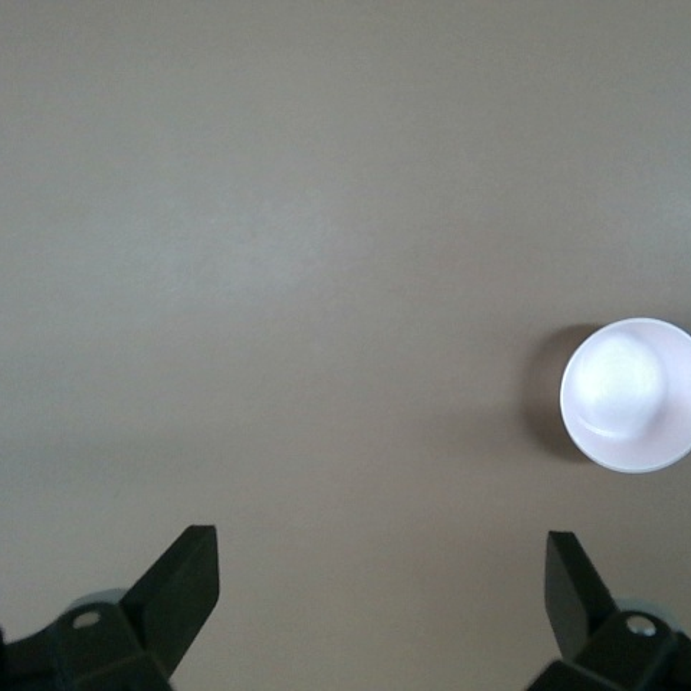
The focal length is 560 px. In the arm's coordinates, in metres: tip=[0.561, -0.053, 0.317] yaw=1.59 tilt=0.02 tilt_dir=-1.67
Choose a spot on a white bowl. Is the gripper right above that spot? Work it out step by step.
White bowl: pixel (638, 387)
Going straight down, the gripper lands at: (415, 393)
Error right in the picture ≈ 0.189 m
Error up in the picture ≈ 0.001 m
Picture right, in the arm's axes = (cos(yaw), sin(yaw)) = (cos(1.59), sin(1.59)) = (-0.019, 1.000)
Picture up, in the arm's axes = (-sin(yaw), cos(yaw)) = (-1.000, -0.019)
Move = error right × picture right + error up × picture up = 0.189 × (-0.019, 1.000) + 0.001 × (-1.000, -0.019) = (-0.005, 0.189) m
Goal = tip + move = (0.561, -0.053) + (-0.005, 0.189) = (0.556, 0.136) m
Length of the move = √((-0.005)² + 0.189²) = 0.189 m
Lined up (within 0.02 m)? 0.189 ≥ 0.02, so no
